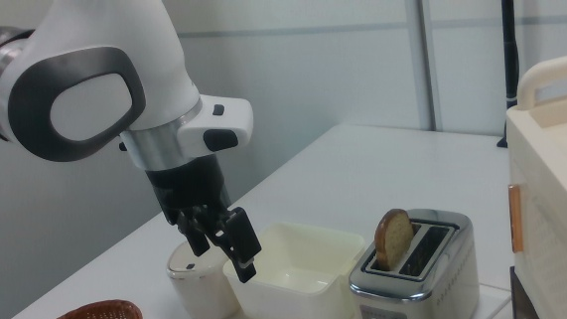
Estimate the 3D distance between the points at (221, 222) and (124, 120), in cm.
15.2
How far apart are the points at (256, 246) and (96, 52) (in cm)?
25.8
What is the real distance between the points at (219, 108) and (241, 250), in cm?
15.1
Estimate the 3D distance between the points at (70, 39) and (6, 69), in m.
0.057
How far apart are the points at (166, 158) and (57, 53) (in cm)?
14.0
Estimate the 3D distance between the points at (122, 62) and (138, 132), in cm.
7.8
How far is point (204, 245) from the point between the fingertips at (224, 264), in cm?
4.5
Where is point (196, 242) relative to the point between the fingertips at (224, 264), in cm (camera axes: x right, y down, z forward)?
-3.8, -2.7, 1.3
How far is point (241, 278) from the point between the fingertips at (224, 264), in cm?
5.1
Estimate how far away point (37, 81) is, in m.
0.476
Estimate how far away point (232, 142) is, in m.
0.595
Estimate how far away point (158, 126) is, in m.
0.568
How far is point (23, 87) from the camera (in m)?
0.474
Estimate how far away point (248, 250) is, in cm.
66.0
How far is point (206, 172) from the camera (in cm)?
62.7
